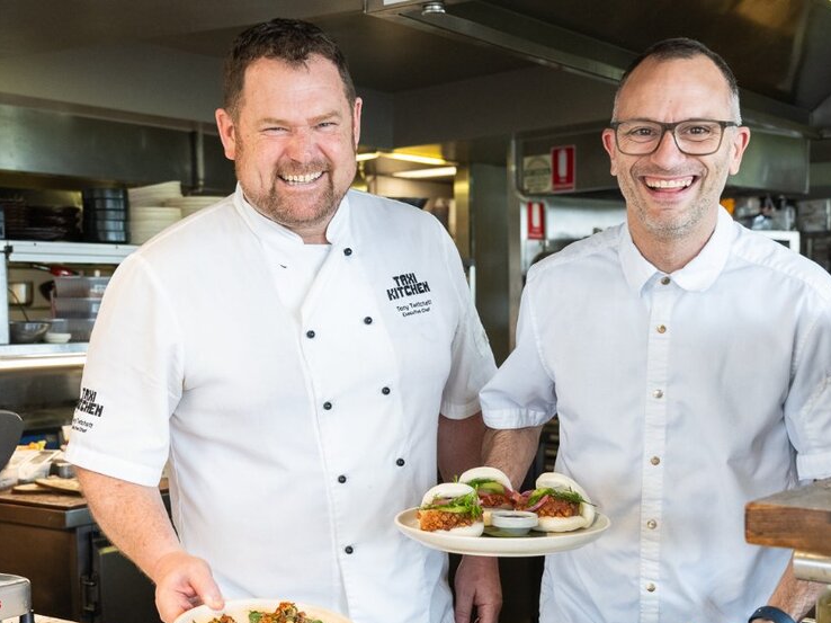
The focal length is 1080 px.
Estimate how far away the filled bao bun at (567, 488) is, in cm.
180.8
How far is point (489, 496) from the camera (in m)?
1.923
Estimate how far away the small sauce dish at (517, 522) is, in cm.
178.0
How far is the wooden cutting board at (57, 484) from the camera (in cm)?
340.0
